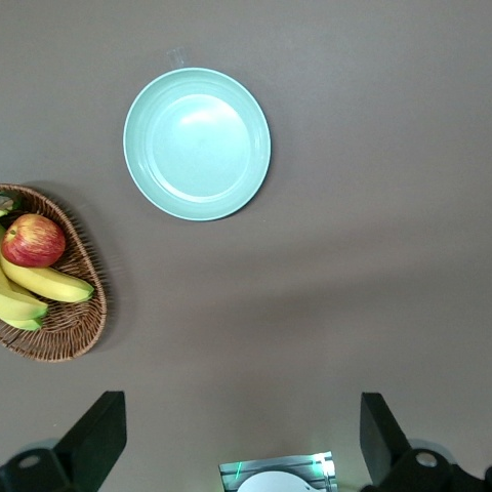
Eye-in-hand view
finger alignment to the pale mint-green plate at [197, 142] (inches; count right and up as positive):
[-3.5, 6.9]
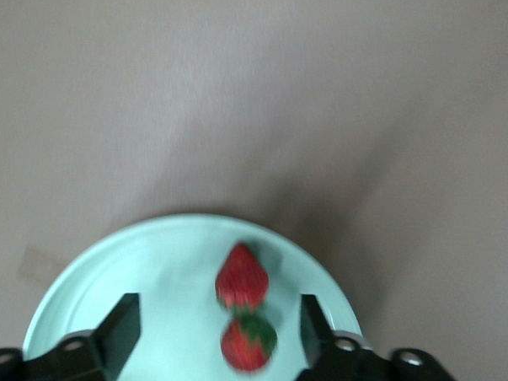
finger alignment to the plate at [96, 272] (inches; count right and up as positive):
[-2.9, 0.3]
